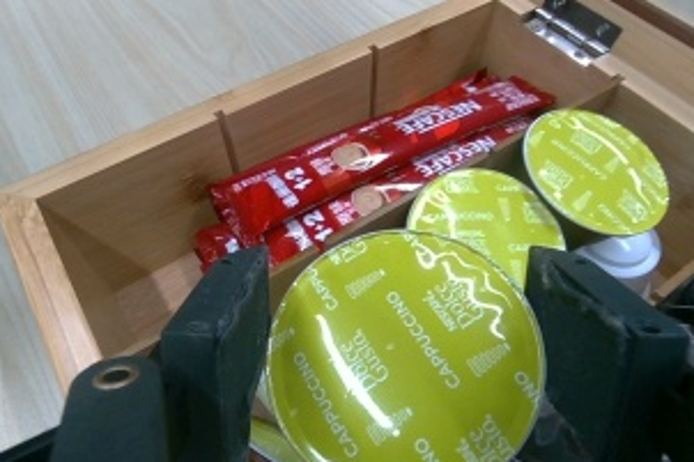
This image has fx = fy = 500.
**Question:** open gripper how much for the metal hinge @ <566, 24> in mm? Leave out the unit.
**Answer:** 20

